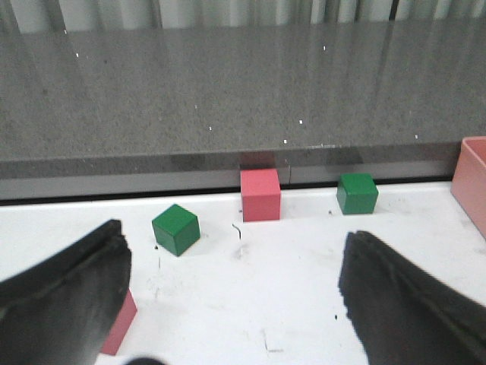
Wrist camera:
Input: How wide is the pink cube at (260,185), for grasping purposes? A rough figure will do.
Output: approximately 6 centimeters
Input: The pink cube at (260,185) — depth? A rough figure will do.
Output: approximately 57 centimeters
